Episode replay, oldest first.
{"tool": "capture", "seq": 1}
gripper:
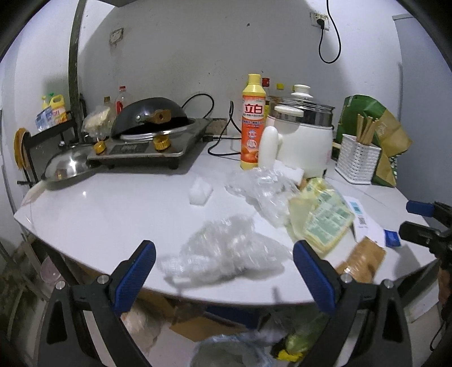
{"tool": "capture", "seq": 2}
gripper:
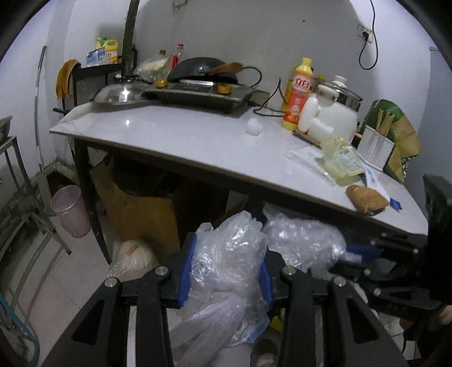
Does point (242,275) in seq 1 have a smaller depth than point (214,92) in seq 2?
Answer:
yes
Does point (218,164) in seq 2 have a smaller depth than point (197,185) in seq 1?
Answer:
yes
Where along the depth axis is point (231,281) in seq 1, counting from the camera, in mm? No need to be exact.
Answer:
186 mm
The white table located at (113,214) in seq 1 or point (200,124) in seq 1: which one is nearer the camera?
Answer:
the white table located at (113,214) in seq 1
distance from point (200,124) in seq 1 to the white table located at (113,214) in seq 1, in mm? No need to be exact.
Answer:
396 mm
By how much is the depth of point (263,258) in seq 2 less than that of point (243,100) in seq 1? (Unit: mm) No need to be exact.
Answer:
250 mm
